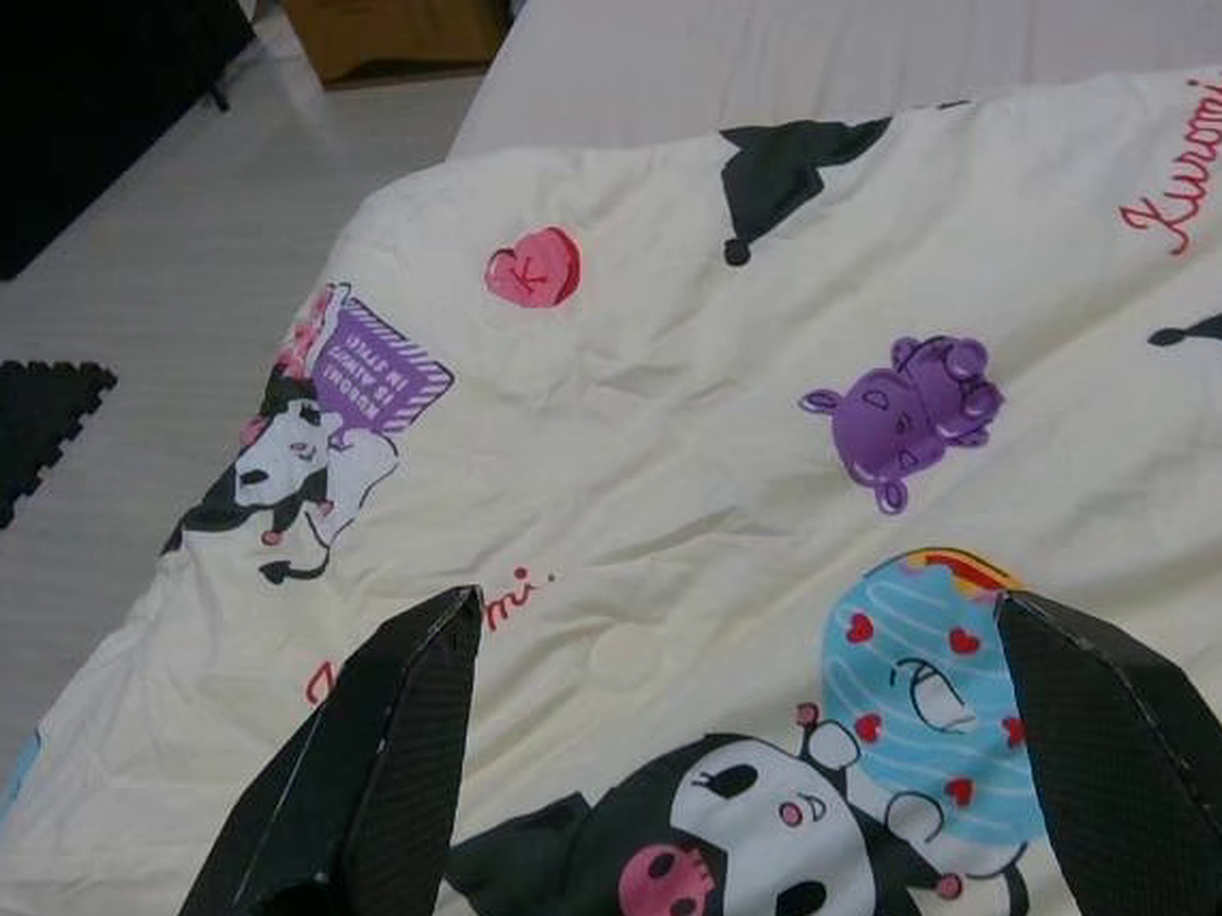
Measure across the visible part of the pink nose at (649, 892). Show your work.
Real span ≈ 3.5 cm
Endpoints: (620, 886), (704, 903)
Apparent span = sqrt((704 - 620)^2 + (903 - 886)^2) = 86 px
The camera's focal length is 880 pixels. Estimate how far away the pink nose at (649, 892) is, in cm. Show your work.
Distance = focal length * real span / apparent span = 880 * 3.5 / 86 = 35.8 cm
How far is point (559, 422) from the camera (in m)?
0.537
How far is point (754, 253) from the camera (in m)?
0.577
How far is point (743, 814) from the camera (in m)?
0.371
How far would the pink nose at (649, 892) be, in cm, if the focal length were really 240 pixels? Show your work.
Distance = focal length * real span / apparent span = 240 * 3.5 / 86 = 9.8 cm
